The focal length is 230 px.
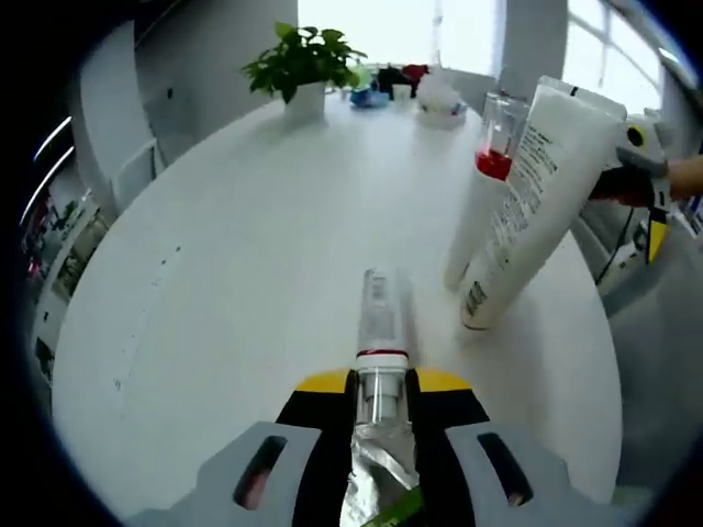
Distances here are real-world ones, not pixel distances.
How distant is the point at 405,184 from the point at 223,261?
0.28m

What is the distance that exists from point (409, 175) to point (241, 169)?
1.171 ft

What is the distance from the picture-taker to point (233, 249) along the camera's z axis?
256 mm

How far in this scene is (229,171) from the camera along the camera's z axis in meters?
0.41

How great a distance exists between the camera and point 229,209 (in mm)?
315

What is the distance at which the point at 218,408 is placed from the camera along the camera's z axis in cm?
14.1

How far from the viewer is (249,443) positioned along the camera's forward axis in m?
0.05

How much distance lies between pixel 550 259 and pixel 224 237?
0.44 m

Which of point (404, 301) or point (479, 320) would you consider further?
point (404, 301)

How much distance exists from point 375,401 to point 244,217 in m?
0.31

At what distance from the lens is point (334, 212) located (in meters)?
0.29

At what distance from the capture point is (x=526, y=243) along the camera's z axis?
9.1 centimetres

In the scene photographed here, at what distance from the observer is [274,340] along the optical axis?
18.5cm

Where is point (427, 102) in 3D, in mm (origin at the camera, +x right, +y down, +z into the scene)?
(141, -441, 485)

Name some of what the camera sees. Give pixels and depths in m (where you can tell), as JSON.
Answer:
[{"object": "silver tube", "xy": [379, 467], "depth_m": 0.121}, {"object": "red band", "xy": [497, 163]}, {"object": "large white tube", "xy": [533, 199], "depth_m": 0.081}, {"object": "white table", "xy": [220, 275], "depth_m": 0.231}, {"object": "blue dish", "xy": [367, 97], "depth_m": 0.673}, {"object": "red ring", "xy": [382, 351]}]

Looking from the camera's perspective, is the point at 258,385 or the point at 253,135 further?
the point at 253,135

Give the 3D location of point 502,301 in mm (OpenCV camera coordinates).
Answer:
(75, 18, 122)
